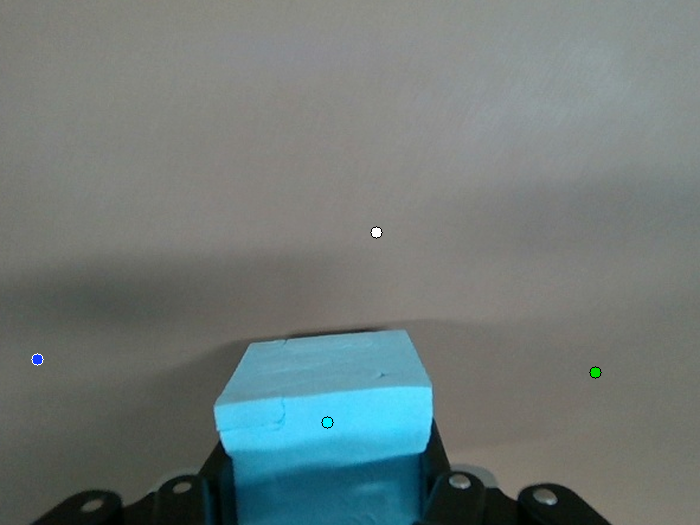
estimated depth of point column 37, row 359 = 8.1 in
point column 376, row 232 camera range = 7.9 in
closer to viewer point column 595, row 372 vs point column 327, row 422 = point column 327, row 422
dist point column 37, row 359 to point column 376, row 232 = 6.3 in
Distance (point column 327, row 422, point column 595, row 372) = 5.8 in
